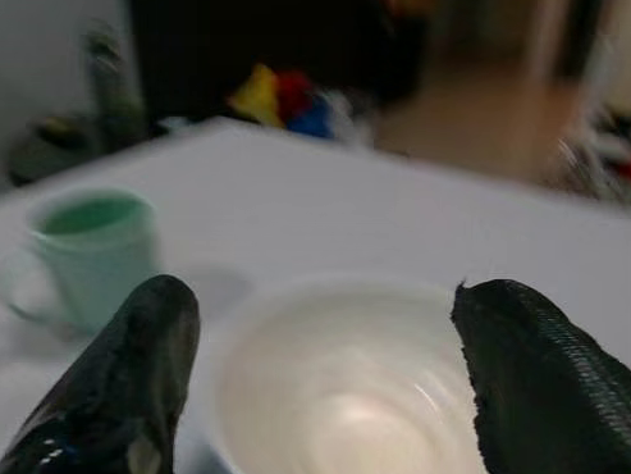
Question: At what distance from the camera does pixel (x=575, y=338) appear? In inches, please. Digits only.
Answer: 2.9

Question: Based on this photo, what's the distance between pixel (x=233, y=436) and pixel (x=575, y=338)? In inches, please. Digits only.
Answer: 7.3

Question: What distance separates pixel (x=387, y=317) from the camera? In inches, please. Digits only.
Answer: 11.4

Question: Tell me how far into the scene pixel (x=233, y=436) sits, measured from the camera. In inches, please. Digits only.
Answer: 8.9

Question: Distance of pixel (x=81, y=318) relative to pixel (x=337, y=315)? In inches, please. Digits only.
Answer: 7.1

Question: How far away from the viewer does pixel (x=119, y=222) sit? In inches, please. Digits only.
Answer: 14.6

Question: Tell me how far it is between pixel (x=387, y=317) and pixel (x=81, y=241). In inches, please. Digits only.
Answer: 7.6

